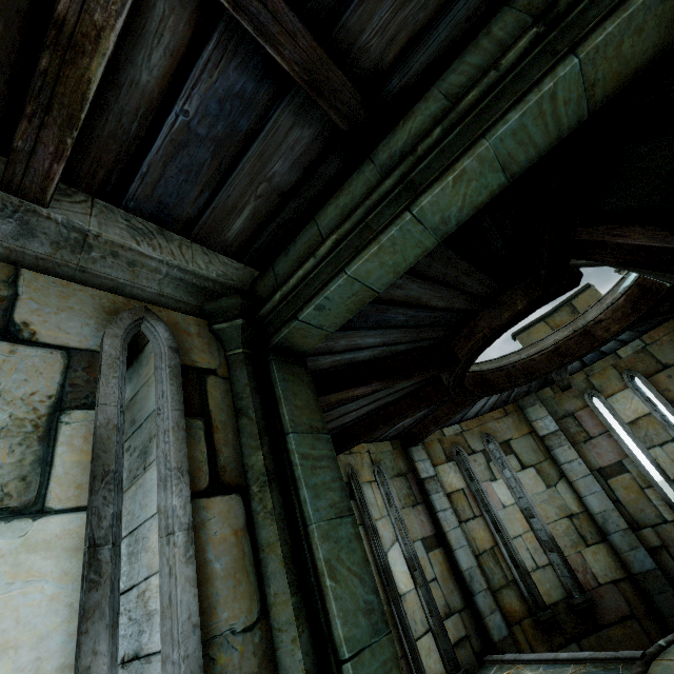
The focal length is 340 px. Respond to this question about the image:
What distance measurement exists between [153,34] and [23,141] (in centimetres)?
77

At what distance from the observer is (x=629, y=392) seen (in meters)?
7.78

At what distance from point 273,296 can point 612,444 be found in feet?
30.0

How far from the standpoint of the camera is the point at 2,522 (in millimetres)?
1122

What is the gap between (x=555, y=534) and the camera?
751cm

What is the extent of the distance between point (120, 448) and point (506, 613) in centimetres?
833

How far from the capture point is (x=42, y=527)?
1.18m

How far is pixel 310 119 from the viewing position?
2.07 m

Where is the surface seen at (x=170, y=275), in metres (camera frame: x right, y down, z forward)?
(-1.10, -0.40, 2.21)

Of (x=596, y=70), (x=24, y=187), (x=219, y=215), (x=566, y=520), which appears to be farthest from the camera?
(x=566, y=520)

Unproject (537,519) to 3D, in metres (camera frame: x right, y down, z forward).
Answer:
(4.59, 4.18, 7.71)

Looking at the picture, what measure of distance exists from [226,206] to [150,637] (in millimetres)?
2318

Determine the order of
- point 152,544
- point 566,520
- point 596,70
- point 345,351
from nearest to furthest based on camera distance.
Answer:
point 152,544 → point 596,70 → point 345,351 → point 566,520

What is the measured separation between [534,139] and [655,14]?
57 centimetres

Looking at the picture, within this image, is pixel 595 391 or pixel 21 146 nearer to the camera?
pixel 21 146

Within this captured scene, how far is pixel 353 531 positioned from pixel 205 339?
60.0 inches

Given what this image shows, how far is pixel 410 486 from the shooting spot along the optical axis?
758cm

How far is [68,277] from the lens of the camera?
5.95 feet

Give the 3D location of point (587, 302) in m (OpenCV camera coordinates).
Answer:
(6.39, -0.87, 8.61)

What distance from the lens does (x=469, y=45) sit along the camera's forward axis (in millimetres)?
1772

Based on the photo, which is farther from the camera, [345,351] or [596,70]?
[345,351]

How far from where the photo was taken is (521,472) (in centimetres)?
823

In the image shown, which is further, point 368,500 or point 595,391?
point 595,391
